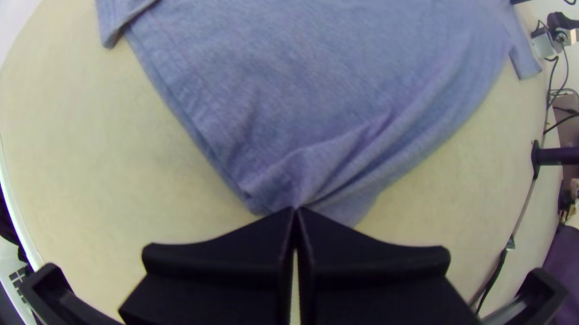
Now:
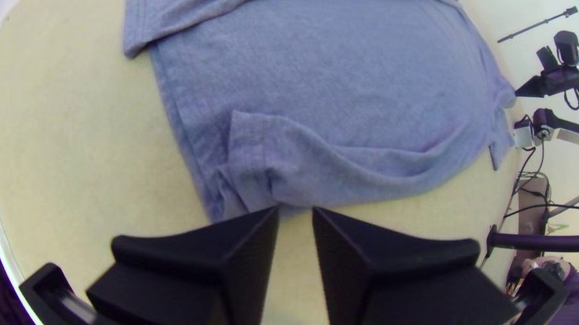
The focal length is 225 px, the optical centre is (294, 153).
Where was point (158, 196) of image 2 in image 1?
[153, 158]
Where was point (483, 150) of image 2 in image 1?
[505, 59]
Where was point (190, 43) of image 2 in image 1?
[158, 15]
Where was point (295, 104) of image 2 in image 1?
[272, 32]
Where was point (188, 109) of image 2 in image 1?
[166, 68]
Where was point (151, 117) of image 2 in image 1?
[136, 88]
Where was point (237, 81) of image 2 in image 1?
[208, 29]
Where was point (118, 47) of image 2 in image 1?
[98, 45]
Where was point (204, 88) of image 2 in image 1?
[178, 45]
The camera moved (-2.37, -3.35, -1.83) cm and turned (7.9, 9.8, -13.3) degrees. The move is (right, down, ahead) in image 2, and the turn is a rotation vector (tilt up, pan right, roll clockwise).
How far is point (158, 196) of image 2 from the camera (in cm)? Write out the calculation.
In image 1: (153, 158)
Lens distortion: too large to triangulate
Estimated depth ≈ 13.1 cm
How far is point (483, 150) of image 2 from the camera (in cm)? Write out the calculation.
In image 1: (505, 59)
Lens distortion: too large to triangulate
Estimated depth ≈ 28.1 cm
